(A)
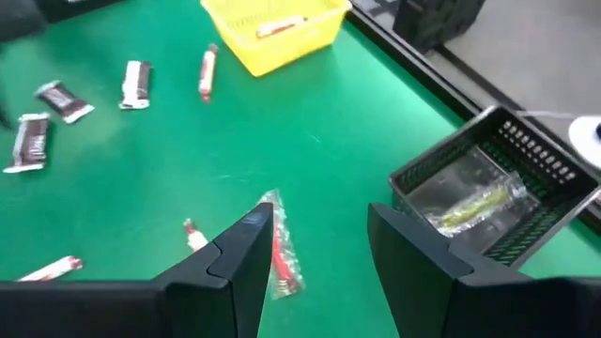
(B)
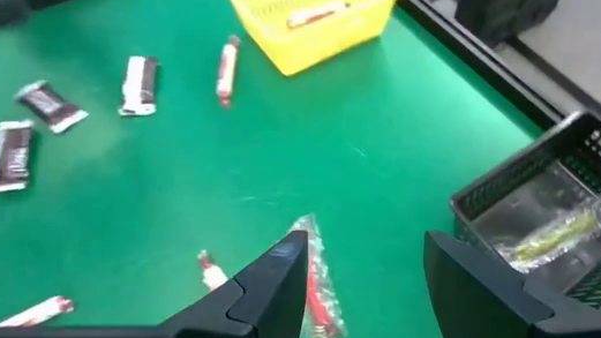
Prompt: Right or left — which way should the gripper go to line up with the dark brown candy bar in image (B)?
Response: left

